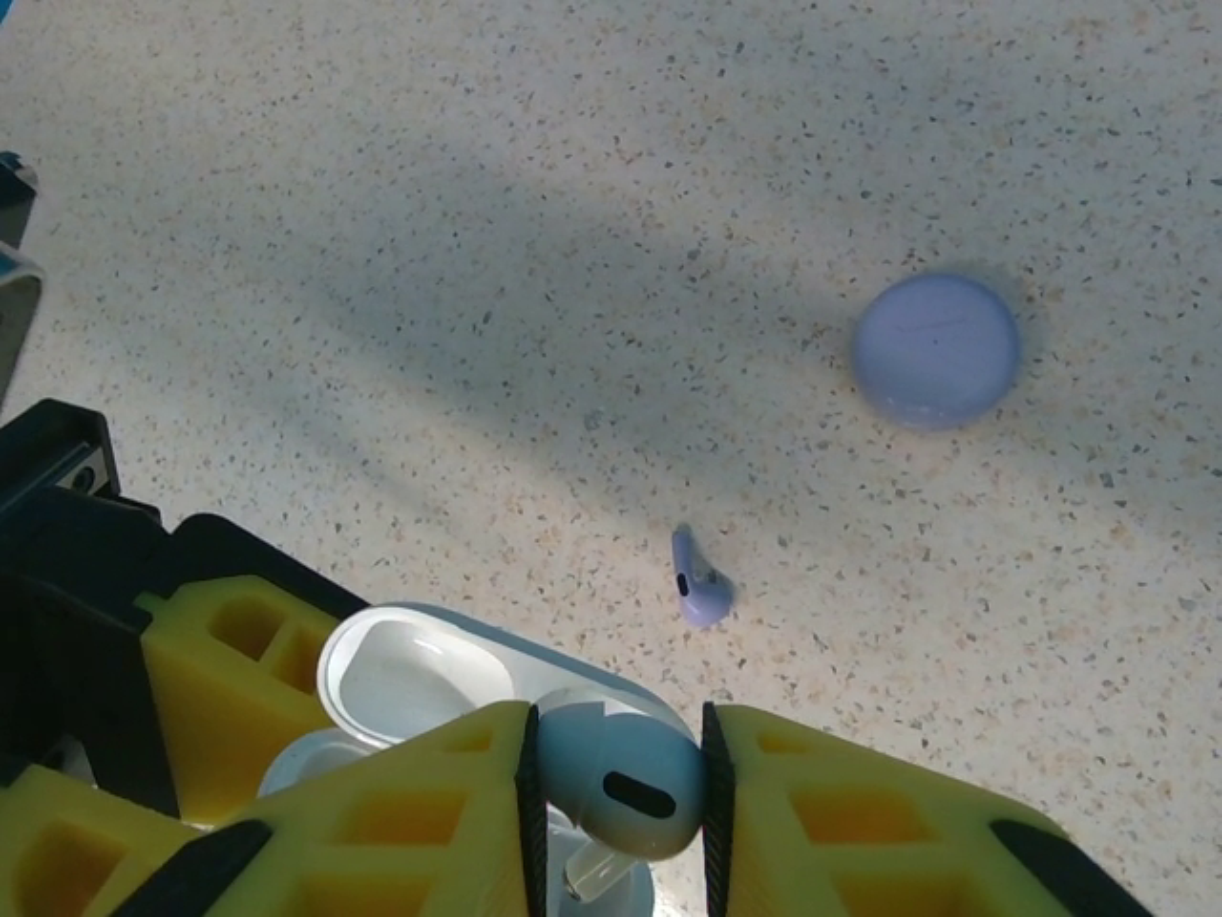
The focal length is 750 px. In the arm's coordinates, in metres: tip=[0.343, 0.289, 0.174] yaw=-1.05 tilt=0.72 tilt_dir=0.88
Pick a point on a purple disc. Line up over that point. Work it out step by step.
Purple disc: pixel (936, 350)
Going straight down, the gripper lands at: (624, 743)
Offset right in the picture: about 0.056 m
Offset up in the picture: about 0.094 m
Picture right, in the arm's axes = (cos(yaw), sin(yaw)) = (cos(-1.05), sin(-1.05)) = (0.498, -0.867)
Picture up, in the arm's axes = (-sin(yaw), cos(yaw)) = (0.867, 0.498)
Move = offset right * picture right + offset up * picture up = 0.056 * (0.498, -0.867) + 0.094 * (0.867, 0.498) = (0.109, -0.002) m
New position = tip + move = (0.343, 0.289) + (0.109, -0.002) = (0.452, 0.287) m
Distance to move = sqrt(0.109^2 + (-0.002)^2) = 0.109 m
Lined up before moving (within 0.02 m)? 0.109 >= 0.02, so no
